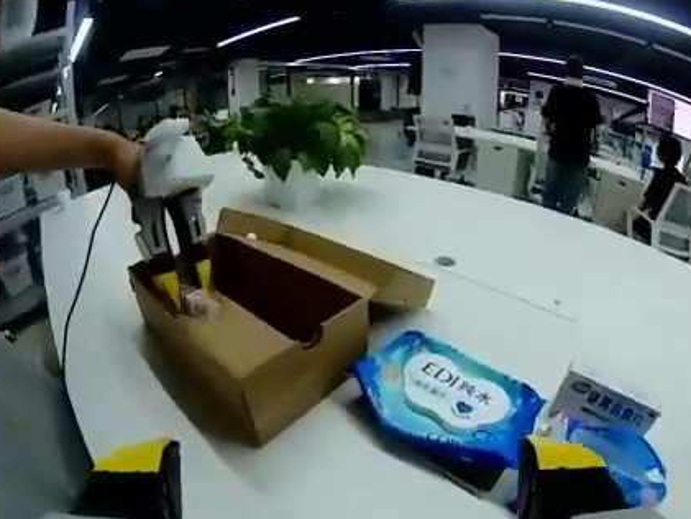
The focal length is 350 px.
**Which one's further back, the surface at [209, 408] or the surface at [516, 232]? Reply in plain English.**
Of the surface at [209, 408] and the surface at [516, 232], the more distant from the viewpoint is the surface at [516, 232].

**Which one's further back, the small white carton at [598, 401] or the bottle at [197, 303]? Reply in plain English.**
Of the small white carton at [598, 401] and the bottle at [197, 303], the more distant from the viewpoint is the bottle.

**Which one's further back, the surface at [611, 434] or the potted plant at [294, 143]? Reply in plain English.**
Of the surface at [611, 434] and the potted plant at [294, 143], the more distant from the viewpoint is the potted plant at [294, 143].

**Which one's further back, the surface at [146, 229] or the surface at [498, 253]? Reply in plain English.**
Of the surface at [146, 229] and the surface at [498, 253], the more distant from the viewpoint is the surface at [498, 253].

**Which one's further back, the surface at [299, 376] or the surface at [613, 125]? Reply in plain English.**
Of the surface at [299, 376] and the surface at [613, 125], the more distant from the viewpoint is the surface at [613, 125].

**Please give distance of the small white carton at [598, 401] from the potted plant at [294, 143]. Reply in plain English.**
Measured point to point, the small white carton at [598, 401] and the potted plant at [294, 143] are 74.8cm apart.

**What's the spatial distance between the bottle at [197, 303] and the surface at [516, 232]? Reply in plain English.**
Between the bottle at [197, 303] and the surface at [516, 232], the distance is 69.8cm.

